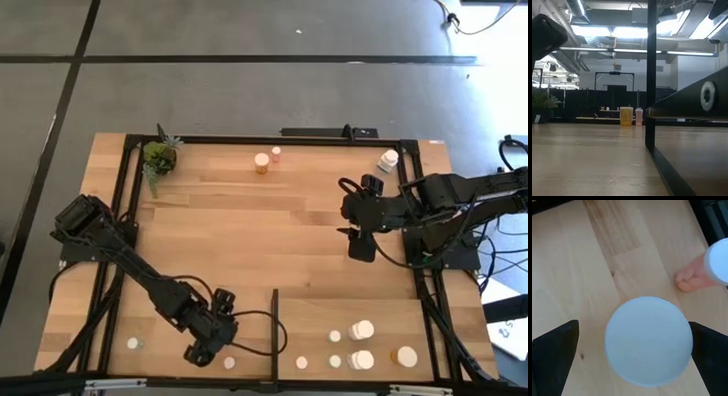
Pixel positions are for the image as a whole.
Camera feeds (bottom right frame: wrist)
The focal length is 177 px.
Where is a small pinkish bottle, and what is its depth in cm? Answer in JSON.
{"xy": [723, 262], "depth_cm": 9.5}
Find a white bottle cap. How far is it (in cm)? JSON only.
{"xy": [648, 340], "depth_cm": 8.6}
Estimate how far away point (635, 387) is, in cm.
15.1
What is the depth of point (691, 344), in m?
0.09
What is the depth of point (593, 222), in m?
0.16
